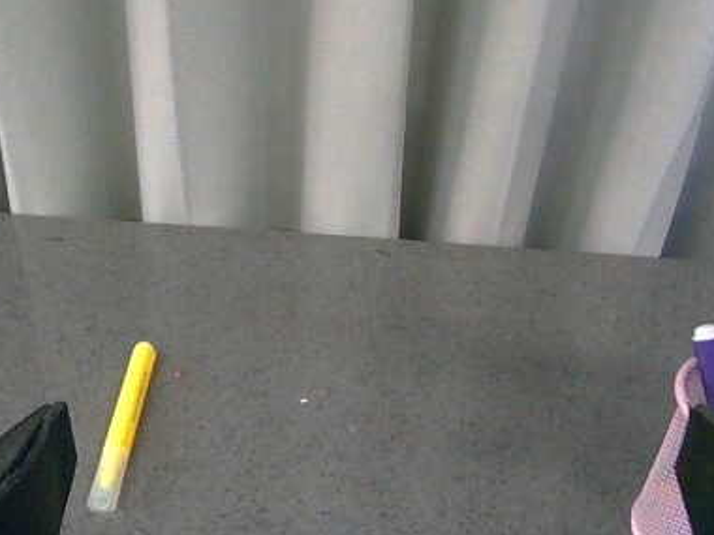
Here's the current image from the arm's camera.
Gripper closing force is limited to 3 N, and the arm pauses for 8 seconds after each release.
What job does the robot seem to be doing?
Probably putting markers in a holder

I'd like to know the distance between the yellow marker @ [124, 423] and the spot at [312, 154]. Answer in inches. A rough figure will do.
Roughly 12 in.

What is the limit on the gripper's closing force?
The closing force is limited to 3 N.

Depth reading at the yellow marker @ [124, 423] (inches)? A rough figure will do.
Roughly 17 in.

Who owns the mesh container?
Can't tell from the photo

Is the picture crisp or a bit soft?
It is a bit soft and grainy, though the main shapes are still clear.

